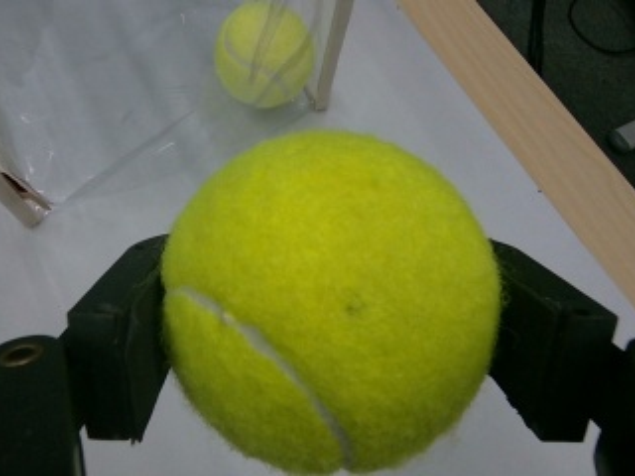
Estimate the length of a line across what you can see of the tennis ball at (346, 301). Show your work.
Actual span ≈ 5.9 cm
Edges: (165, 301), (499, 301)
Apparent span = 499 - 165 = 334 px
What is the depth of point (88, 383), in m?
0.068
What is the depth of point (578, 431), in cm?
7.3
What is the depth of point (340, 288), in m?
0.065
